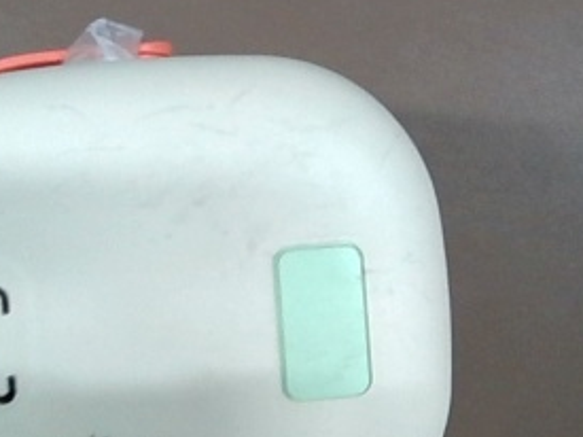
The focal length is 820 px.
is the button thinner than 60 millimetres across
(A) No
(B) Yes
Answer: B
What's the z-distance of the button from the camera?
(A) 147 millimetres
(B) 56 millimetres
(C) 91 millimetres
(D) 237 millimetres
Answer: D
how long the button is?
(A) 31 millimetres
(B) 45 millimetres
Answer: B
